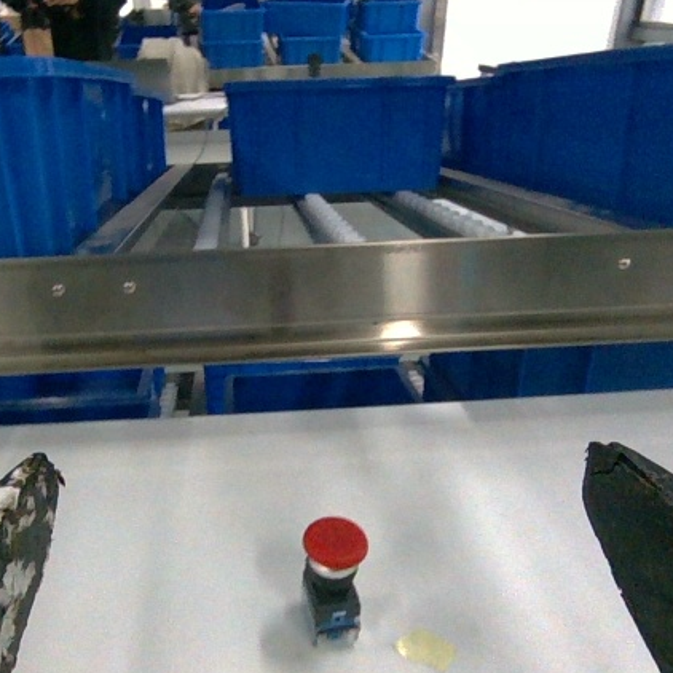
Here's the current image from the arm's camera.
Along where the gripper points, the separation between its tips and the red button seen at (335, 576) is 16.6cm.
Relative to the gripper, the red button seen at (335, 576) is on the right.
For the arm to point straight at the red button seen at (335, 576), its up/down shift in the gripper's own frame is 23.9cm down.
